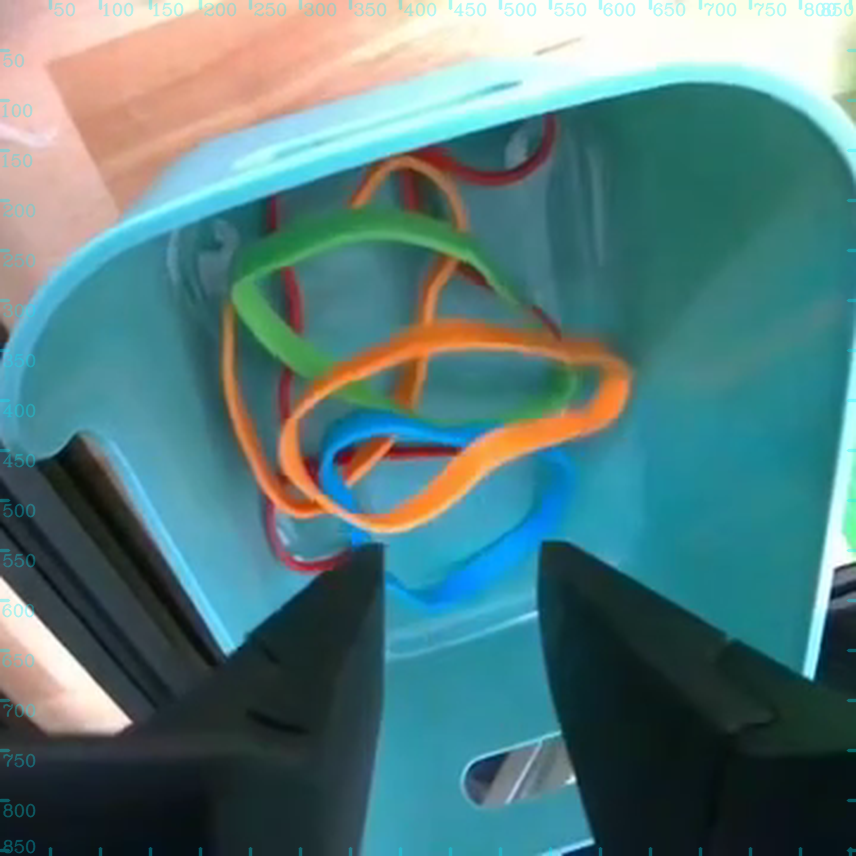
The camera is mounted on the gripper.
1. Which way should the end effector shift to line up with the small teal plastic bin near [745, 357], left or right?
right
